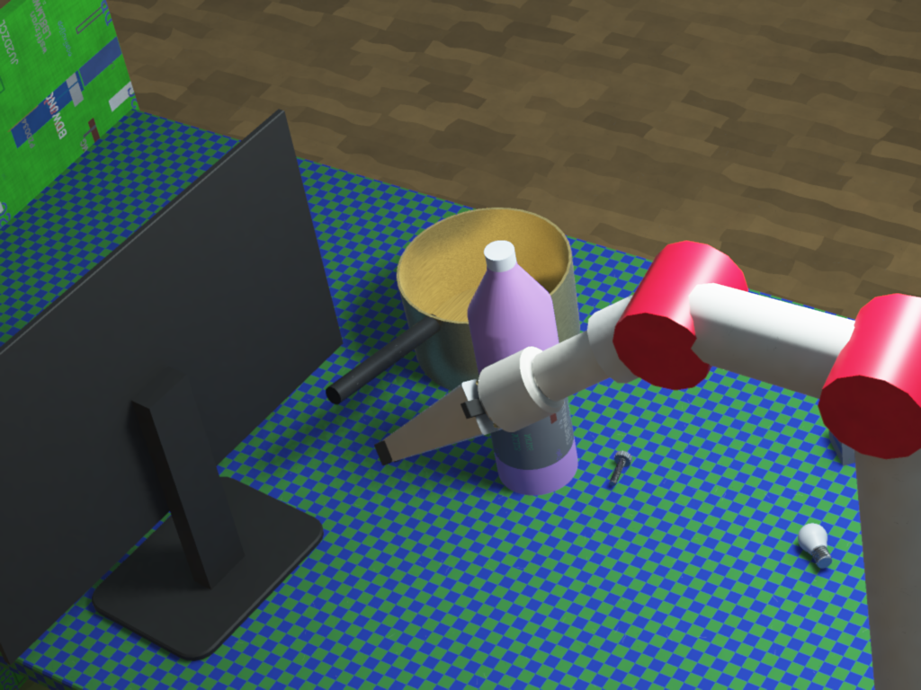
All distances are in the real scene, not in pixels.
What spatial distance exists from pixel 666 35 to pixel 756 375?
99.16 inches

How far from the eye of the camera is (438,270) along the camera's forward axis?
2590 mm

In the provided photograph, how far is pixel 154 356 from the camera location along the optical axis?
7.115 feet

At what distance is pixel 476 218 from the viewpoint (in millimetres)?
2568

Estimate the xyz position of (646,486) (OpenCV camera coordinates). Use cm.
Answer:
(19.9, 15.2, 235.7)

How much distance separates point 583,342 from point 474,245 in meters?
0.81

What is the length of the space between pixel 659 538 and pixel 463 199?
63.91 inches

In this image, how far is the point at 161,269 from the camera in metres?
2.13

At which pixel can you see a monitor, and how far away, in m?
(165, 413), 2.169 m

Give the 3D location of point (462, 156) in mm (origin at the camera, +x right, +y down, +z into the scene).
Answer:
(4, -337, 3936)

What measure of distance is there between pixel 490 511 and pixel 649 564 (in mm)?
192

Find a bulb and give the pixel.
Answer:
(815, 544)

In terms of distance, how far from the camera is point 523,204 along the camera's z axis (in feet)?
12.50

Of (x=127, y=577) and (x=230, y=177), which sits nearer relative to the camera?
(x=230, y=177)

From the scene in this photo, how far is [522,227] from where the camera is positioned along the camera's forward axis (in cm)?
256.5

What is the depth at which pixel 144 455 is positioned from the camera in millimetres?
2207

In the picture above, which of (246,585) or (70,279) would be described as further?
(70,279)

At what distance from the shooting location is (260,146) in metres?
2.19

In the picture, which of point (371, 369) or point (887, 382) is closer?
point (887, 382)
